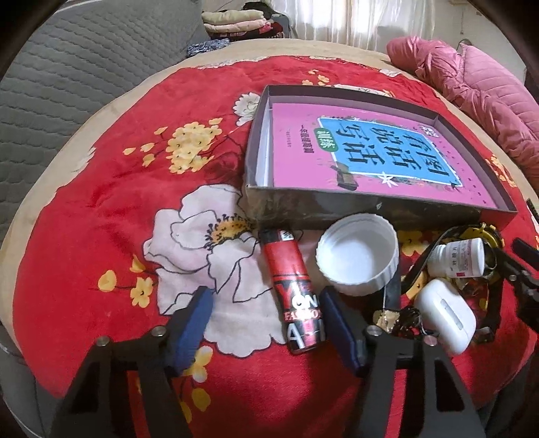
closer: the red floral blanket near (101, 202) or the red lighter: the red lighter
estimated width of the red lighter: 21 millimetres
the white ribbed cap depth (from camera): 111 millimetres
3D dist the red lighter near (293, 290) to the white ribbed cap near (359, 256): 43 millimetres
